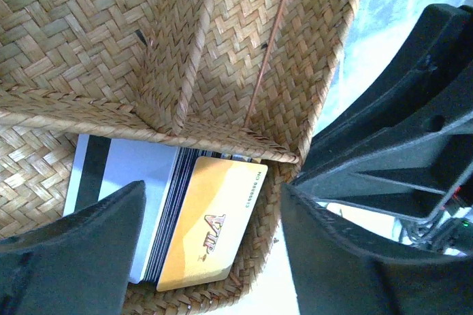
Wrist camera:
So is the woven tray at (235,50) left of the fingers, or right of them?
Right.

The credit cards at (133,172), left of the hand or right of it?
Left.

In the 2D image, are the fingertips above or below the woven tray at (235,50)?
Below.

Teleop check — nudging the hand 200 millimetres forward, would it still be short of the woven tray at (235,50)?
No.

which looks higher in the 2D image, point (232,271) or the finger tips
The finger tips.

